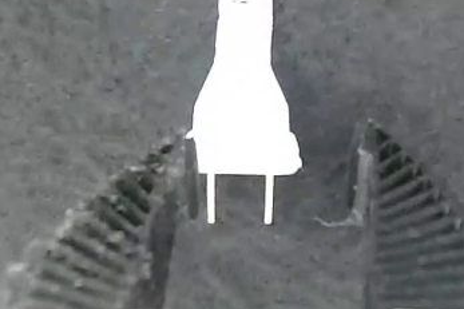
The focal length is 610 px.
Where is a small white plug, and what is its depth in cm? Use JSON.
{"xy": [240, 133], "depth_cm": 12.2}
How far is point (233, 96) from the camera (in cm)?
12.2
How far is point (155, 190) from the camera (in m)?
0.107
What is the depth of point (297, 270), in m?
0.152
